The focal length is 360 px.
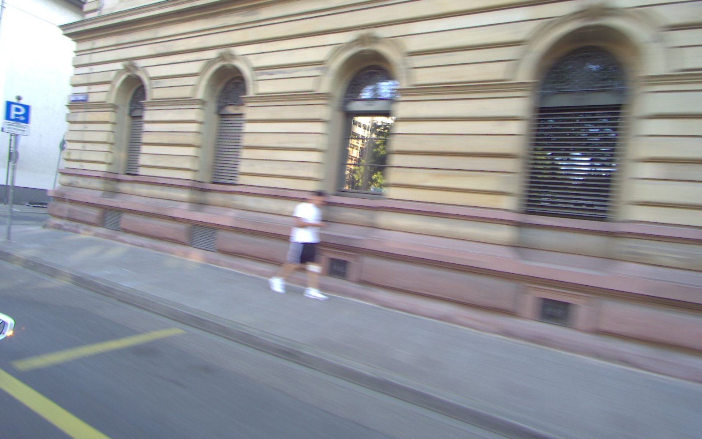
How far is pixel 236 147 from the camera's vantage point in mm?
8434

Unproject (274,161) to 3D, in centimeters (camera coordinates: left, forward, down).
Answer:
(158, 732, -132)

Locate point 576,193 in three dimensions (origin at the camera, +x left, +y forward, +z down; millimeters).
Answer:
(-3315, 5332, -505)

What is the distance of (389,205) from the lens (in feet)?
19.9

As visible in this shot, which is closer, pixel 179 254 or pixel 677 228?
pixel 677 228

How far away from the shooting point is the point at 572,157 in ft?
18.0

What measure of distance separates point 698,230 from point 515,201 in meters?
2.09

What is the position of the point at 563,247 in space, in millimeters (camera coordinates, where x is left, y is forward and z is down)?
(-3082, 5261, 249)

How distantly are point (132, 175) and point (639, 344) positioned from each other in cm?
1170

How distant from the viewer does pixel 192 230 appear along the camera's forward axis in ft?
26.9

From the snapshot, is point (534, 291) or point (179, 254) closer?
point (534, 291)

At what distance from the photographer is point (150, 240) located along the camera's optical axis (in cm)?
879

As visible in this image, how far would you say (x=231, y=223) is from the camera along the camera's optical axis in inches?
295

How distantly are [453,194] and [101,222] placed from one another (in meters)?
9.26

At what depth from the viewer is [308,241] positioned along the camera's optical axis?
5.94 m

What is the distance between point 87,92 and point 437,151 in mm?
10523

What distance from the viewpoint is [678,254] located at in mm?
4395

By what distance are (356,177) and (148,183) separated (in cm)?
530

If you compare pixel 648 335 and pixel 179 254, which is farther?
pixel 179 254

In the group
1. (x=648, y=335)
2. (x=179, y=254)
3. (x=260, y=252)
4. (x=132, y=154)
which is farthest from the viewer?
(x=132, y=154)

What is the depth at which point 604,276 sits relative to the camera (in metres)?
4.71

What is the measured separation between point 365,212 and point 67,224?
9120 millimetres

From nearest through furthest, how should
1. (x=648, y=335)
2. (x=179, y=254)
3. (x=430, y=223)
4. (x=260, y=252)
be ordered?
(x=648, y=335)
(x=430, y=223)
(x=260, y=252)
(x=179, y=254)
